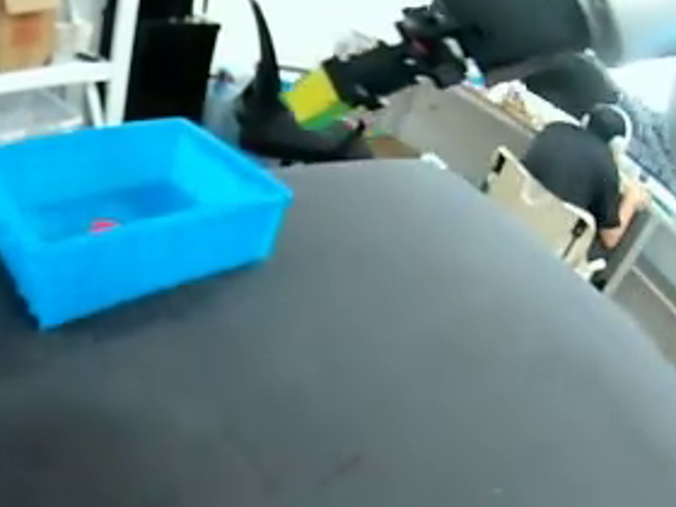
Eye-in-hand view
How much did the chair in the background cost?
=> I can't tell the chair's price from a picture.
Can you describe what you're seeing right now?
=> I see a dark grey surface with a blue bin holding something small and red, a black robot arm with a yellow-green part behind it, and a person in dark clothes sitting on a chair in the background.
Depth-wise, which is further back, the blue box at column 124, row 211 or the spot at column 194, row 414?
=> the blue box at column 124, row 211
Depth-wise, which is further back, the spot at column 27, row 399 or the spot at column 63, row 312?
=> the spot at column 63, row 312
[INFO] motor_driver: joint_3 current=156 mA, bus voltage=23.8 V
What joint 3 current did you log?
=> 156 mA
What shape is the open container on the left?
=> It is rectangular.
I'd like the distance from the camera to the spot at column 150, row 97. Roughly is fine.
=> 66 inches
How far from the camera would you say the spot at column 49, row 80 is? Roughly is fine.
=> 48 inches
